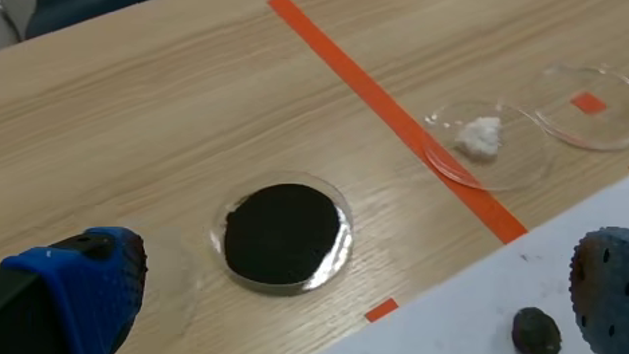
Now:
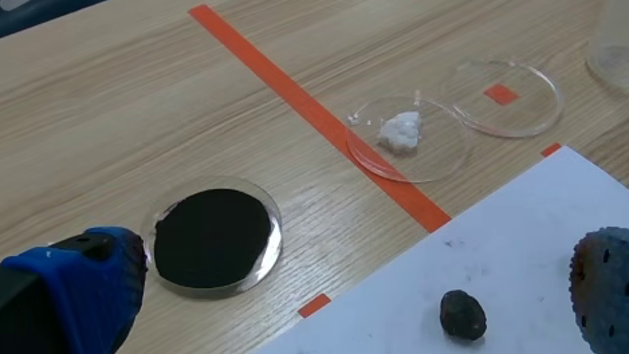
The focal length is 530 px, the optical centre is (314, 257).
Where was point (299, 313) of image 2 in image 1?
[366, 316]
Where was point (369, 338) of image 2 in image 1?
[436, 349]
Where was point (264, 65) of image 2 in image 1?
[341, 59]
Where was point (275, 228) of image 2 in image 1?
[345, 228]
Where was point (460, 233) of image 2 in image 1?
[537, 247]
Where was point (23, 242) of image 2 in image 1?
[98, 223]
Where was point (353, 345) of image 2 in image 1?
out of view
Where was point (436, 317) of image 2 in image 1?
[508, 333]
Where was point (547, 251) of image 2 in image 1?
out of view
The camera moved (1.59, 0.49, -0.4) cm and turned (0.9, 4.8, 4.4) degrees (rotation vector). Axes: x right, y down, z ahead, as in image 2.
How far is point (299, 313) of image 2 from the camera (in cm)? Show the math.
Match in image 1: (366, 316)
Lens distortion: small
Corrected for the turn = (366, 316) rotated by (-0.9, -4.8, -4.4) degrees = (326, 322)
Shift in x = 326 - 299 = 27 px
Pixels from centre = 326 - 314 = 12 px
Depth = (focal length * move right - pixels from centre * move ahead) / shift = (530 * 1.59 - 12 * (-0.4)) / 27 = (842.7 - (-4.8)) / 27 = 847.5 / 27 = 31.4 cm
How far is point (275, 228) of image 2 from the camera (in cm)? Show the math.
Match in image 1: (345, 228)
Lens distortion: small
Corrected for the turn = (345, 228) rotated by (-0.9, -4.8, -4.4) degrees = (299, 236)
Shift in x = 299 - 275 = 24 px
Pixels from centre = 299 - 314 = -15 px
Depth = (focal length * move right - pixels from centre * move ahead) / shift = (530 * 1.59 - (-15) * (-0.4)) / 24 = (842.7 - 6) / 24 = 836.7 / 24 = 34.9 cm
